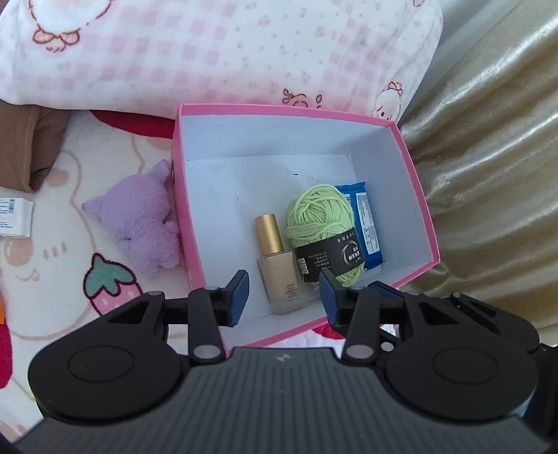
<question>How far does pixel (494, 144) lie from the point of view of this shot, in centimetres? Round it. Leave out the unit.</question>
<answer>40</answer>
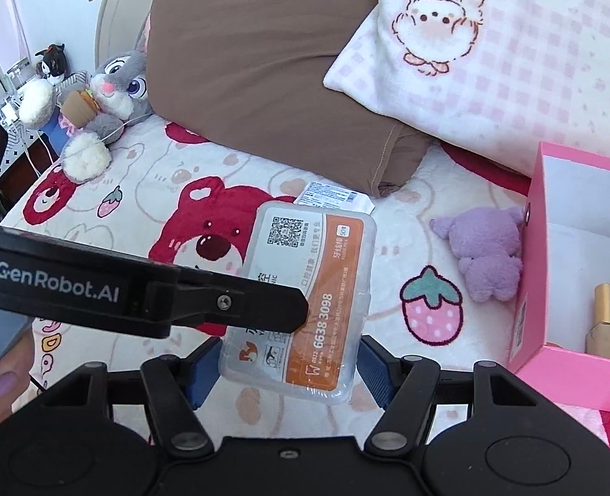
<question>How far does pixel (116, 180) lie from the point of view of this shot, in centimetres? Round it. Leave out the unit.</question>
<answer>61</answer>
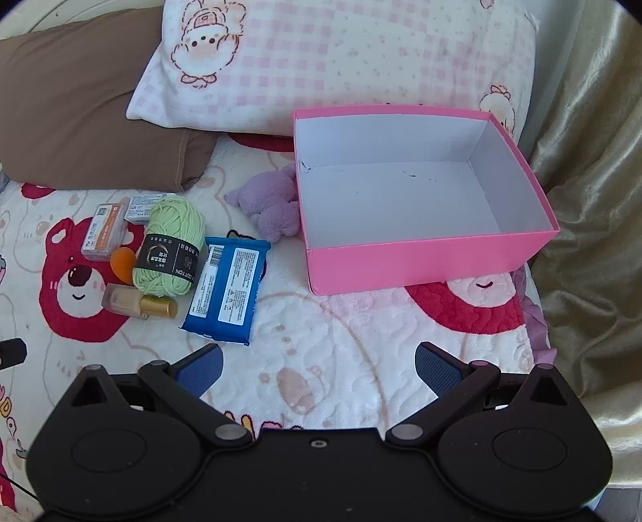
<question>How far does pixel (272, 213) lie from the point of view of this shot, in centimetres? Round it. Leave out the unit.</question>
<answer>35</answer>
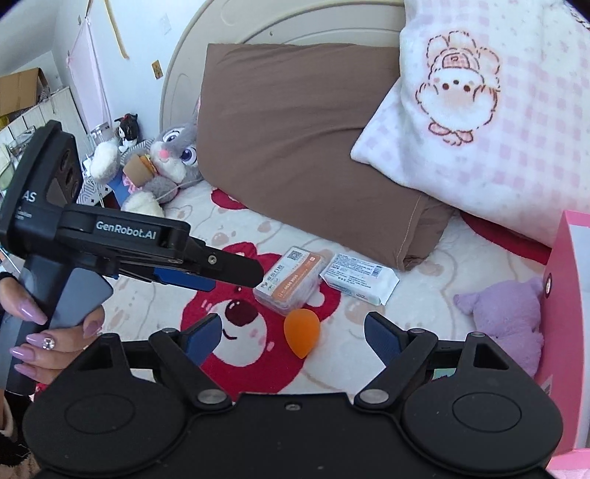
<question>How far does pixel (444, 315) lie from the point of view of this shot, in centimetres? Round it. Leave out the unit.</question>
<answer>25</answer>
